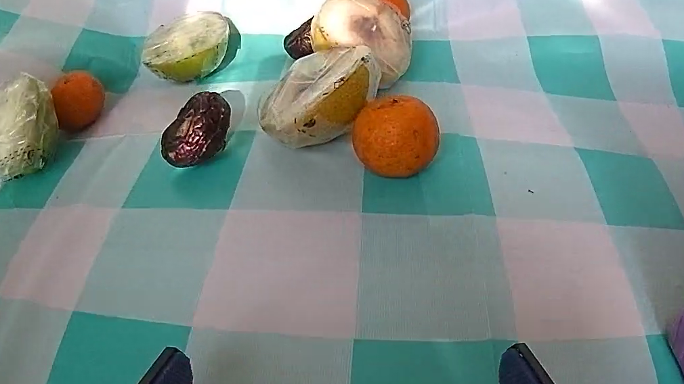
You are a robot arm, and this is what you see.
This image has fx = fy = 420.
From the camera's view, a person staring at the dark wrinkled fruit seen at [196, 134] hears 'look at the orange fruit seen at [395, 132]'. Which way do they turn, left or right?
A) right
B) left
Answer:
A) right
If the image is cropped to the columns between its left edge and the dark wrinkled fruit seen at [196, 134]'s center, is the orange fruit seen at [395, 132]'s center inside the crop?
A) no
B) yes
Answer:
A) no
